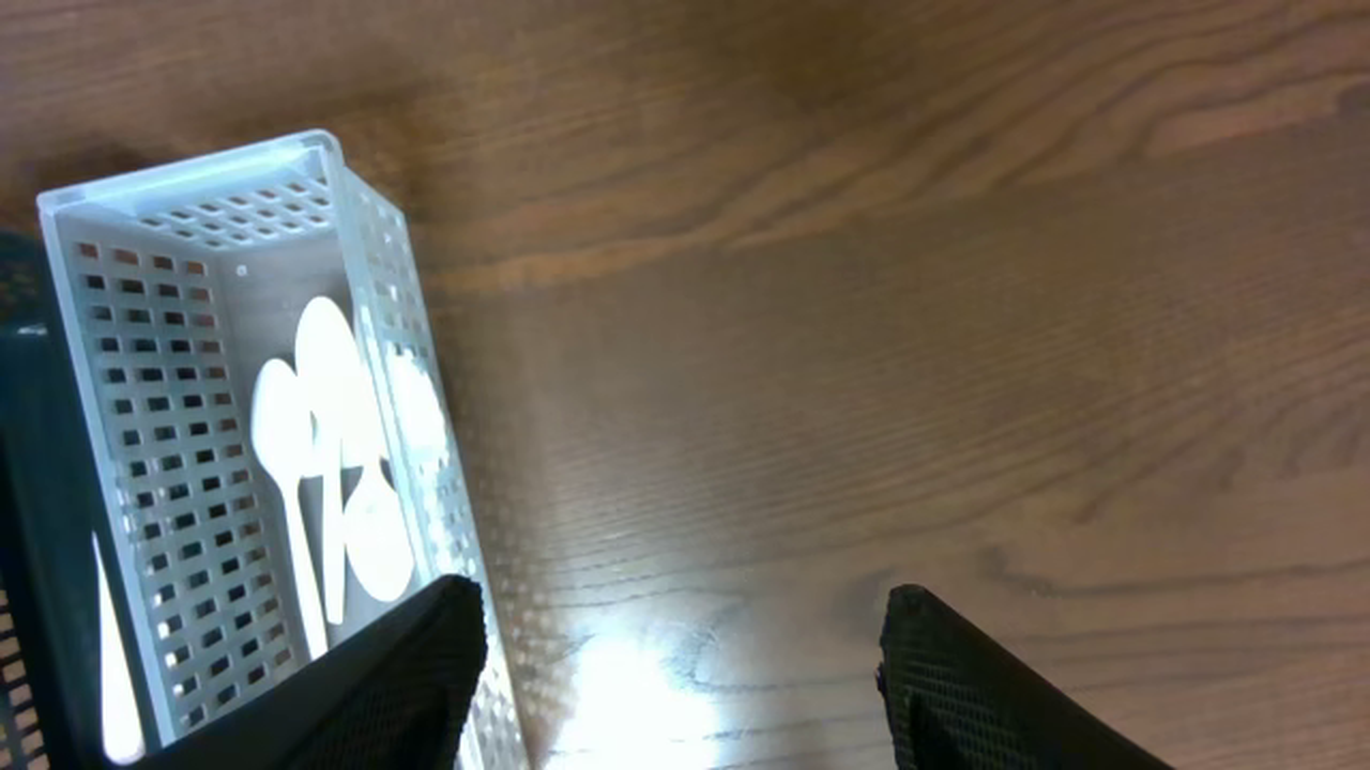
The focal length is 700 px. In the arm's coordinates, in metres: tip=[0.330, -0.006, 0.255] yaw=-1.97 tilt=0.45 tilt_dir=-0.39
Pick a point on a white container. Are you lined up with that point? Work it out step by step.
White container: at (198, 244)
Going straight down, the gripper lands at: (683, 459)
Gap right in the image ≈ -0.240 m
Gap up in the image ≈ 0.107 m
Image right, in the arm's axes = (cos(yaw), sin(yaw)) = (cos(-1.97), sin(-1.97)) = (-0.389, -0.921)
Image up, in the arm's axes = (-sin(yaw), cos(yaw)) = (0.921, -0.389)
Move = gap right × image right + gap up × image up = -0.240 × (-0.389, -0.921) + 0.107 × (0.921, -0.389) = (0.192, 0.179) m
Target = tip + move = (0.330, -0.006) + (0.192, 0.179) = (0.522, 0.173) m
Distance to move = √(0.192² + 0.179²) = 0.262 m
Lined up (within 0.02 m)? 0.262 ≥ 0.02, so no
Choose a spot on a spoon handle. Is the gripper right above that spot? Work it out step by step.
Spoon handle: at (302, 563)
Going straight down, the gripper lands at: (683, 459)
Gap right in the image ≈ -0.198 m
Gap up in the image ≈ -0.054 m
Image right, in the arm's axes = (cos(yaw), sin(yaw)) = (cos(-1.97), sin(-1.97)) = (-0.389, -0.921)
Image up, in the arm's axes = (-sin(yaw), cos(yaw)) = (0.921, -0.389)
Move = gap right × image right + gap up × image up = -0.198 × (-0.389, -0.921) + (-0.054) × (0.921, -0.389) = (0.027, 0.203) m
Target = tip + move = (0.330, -0.006) + (0.027, 0.203) = (0.357, 0.197) m
Distance to move = √(0.027² + 0.203²) = 0.205 m
Lined up (within 0.02 m)? 0.205 ≥ 0.02, so no
